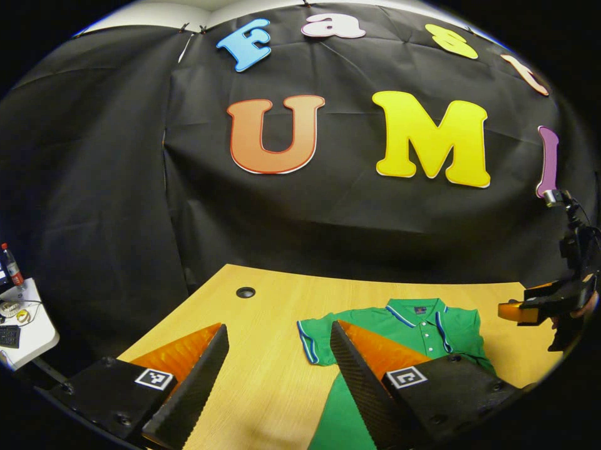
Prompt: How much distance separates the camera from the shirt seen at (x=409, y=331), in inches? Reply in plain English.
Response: The shirt seen at (x=409, y=331) sits 13.0 inches from the camera.

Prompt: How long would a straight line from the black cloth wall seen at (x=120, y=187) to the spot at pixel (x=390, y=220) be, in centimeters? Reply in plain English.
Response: The black cloth wall seen at (x=120, y=187) and the spot at pixel (x=390, y=220) sit about 76.9 centimeters from each other.

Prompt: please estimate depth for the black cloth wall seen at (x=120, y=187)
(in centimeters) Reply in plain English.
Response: In this image, the depth of the black cloth wall seen at (x=120, y=187) is roughly 37.6 centimeters.

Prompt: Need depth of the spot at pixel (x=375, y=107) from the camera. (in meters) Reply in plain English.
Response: The estimated depth of the spot at pixel (x=375, y=107) from the camera is 0.434 meters.

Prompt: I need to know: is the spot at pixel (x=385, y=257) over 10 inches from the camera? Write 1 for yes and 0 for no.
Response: 1

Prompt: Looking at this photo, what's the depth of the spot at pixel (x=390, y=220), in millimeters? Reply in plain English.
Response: From the viewpoint of this photo, the spot at pixel (x=390, y=220) is 532 millimeters away.

